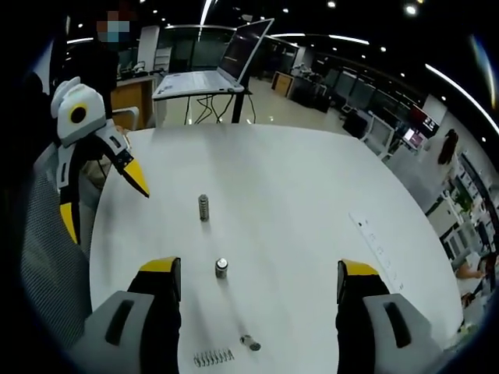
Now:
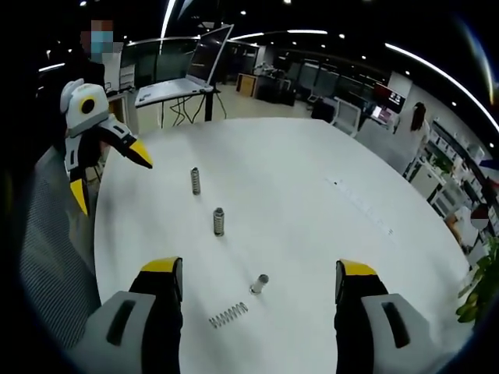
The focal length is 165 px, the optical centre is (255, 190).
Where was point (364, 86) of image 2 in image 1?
[399, 104]
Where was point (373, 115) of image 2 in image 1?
[404, 137]
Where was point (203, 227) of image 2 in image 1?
[205, 263]
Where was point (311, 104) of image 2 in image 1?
[344, 114]
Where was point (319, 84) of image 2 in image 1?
[354, 95]
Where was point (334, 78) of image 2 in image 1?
[370, 91]
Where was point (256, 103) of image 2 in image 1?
[290, 104]
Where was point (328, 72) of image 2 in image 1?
[365, 83]
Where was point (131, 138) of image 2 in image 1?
[127, 155]
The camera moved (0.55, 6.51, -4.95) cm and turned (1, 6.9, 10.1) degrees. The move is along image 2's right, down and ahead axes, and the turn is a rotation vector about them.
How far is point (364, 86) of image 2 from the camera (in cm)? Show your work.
In image 1: (399, 104)
Lens distortion: too large to triangulate
Depth ≈ 326.4 cm
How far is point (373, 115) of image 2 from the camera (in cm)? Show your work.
In image 1: (404, 137)
Lens distortion: too large to triangulate
Depth ≈ 239.5 cm
